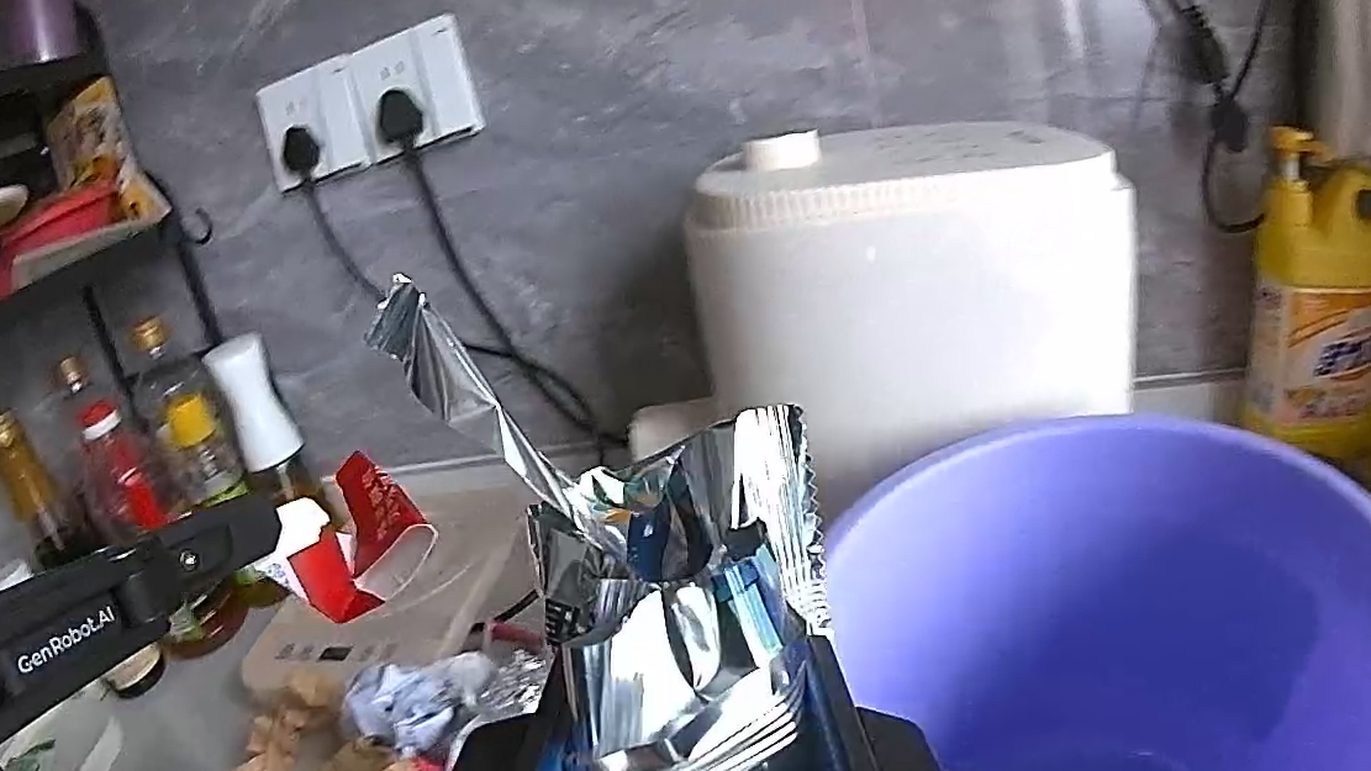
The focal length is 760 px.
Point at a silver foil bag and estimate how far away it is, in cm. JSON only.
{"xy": [699, 693], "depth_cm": 9.8}
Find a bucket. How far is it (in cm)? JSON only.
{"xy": [1137, 627], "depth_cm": 26.4}
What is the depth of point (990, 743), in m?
0.30
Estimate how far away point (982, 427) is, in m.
0.28
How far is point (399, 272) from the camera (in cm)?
53.0
